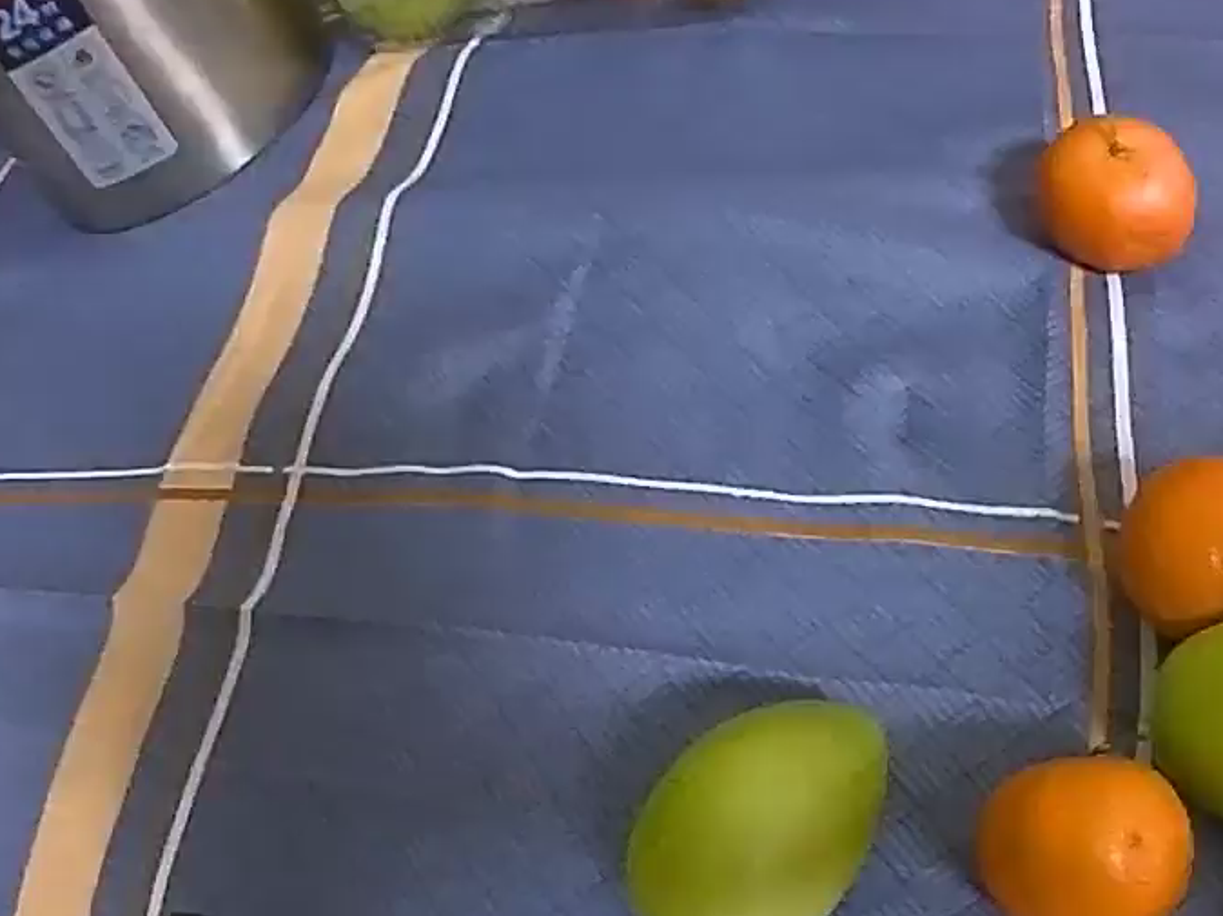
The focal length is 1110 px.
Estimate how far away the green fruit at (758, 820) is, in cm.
18.5
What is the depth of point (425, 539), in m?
0.251
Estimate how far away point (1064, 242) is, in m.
0.245
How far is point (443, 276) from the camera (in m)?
0.290
